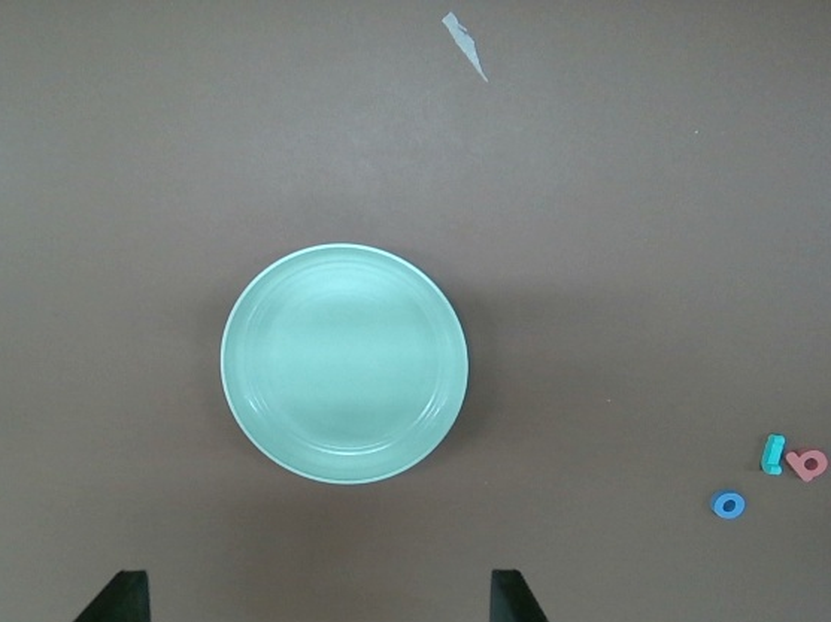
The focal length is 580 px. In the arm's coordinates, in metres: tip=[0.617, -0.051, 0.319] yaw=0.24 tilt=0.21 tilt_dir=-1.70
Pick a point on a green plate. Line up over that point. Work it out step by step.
Green plate: at (345, 366)
Where the gripper would land: (374, 331)
Offset right in the picture ≈ -0.025 m
Offset up in the picture ≈ -0.029 m
Picture right, in the arm's axes = (cos(yaw), sin(yaw)) = (cos(0.24), sin(0.24)) = (0.971, 0.238)
Picture up, in the arm's axes = (-sin(yaw), cos(yaw)) = (-0.238, 0.971)
Move = offset right × picture right + offset up × picture up = -0.025 × (0.971, 0.238) + (-0.029) × (-0.238, 0.971) = (-0.017, -0.034) m
Target = tip + move = (0.617, -0.051) + (-0.017, -0.034) = (0.600, -0.085) m
Length of the move = √((-0.017)² + (-0.034)²) = 0.038 m
Lined up before the move (within 0.02 m)? 0.038 ≥ 0.02, so no
